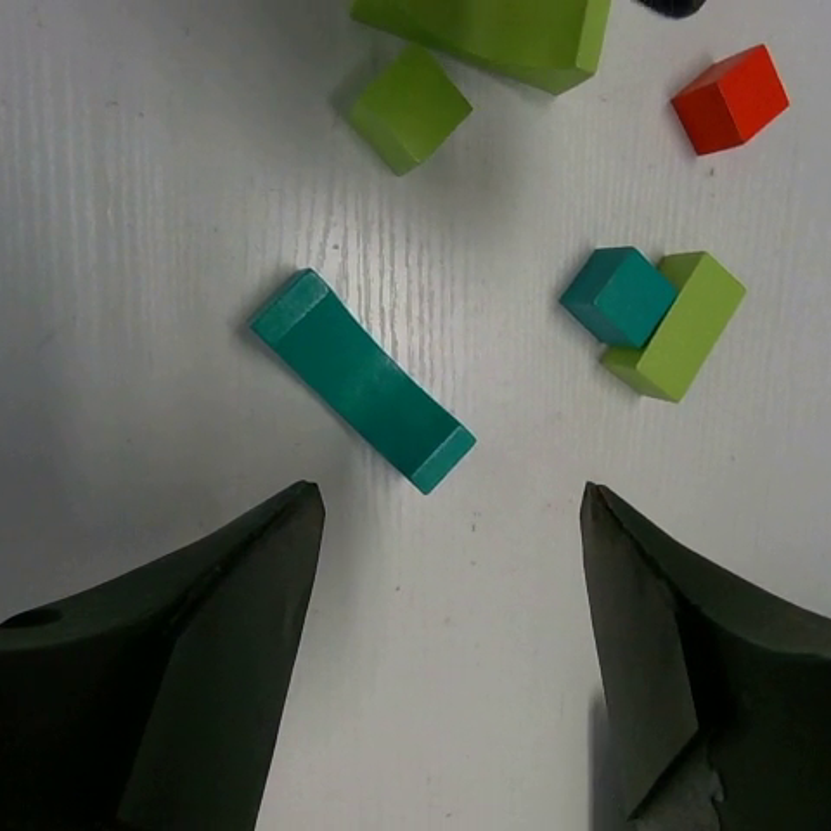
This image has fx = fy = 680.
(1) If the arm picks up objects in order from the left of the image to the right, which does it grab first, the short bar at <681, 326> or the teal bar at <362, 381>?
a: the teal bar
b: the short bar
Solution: a
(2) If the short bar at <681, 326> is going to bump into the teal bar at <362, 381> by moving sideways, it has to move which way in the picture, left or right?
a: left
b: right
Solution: a
